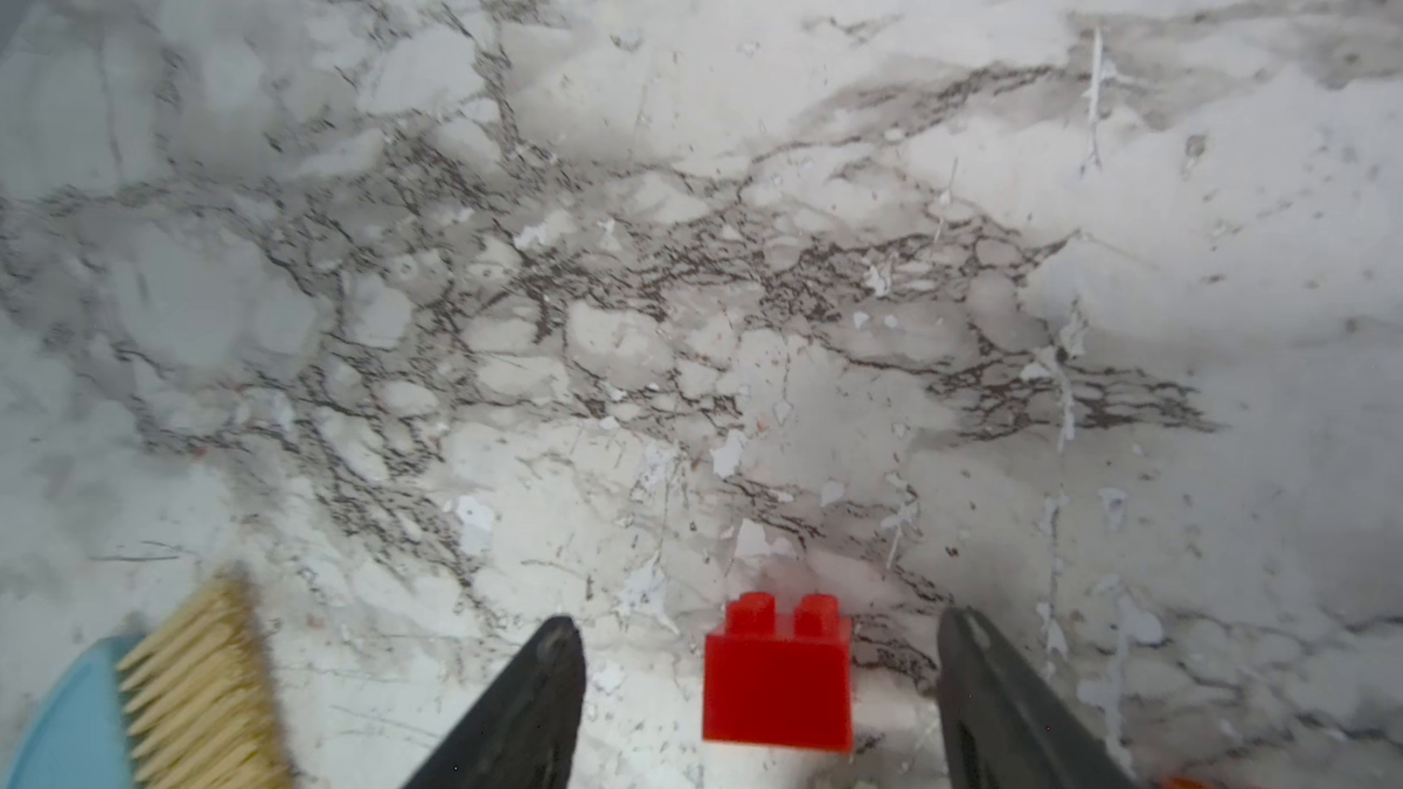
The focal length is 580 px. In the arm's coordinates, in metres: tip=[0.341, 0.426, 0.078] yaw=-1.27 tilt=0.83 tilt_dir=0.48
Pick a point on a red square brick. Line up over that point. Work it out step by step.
Red square brick: pixel (780, 677)
Where the gripper would land: (783, 625)
Gap right in the picture ≈ -0.001 m
Gap up in the picture ≈ -0.010 m
Picture right, in the arm's axes = (cos(yaw), sin(yaw)) = (cos(-1.27), sin(-1.27)) = (0.296, -0.955)
Picture up, in the arm's axes = (-sin(yaw), cos(yaw)) = (0.955, 0.296)
Move = gap right × picture right + gap up × picture up = -0.001 × (0.296, -0.955) + (-0.010) × (0.955, 0.296) = (-0.010, -0.002) m
New position = tip + move = (0.341, 0.426) + (-0.010, -0.002) = (0.331, 0.424) m
Distance to move = √((-0.010)² + (-0.002)²) = 0.010 m
Already lined up (within 0.02 m)? 0.010 < 0.02, so yes
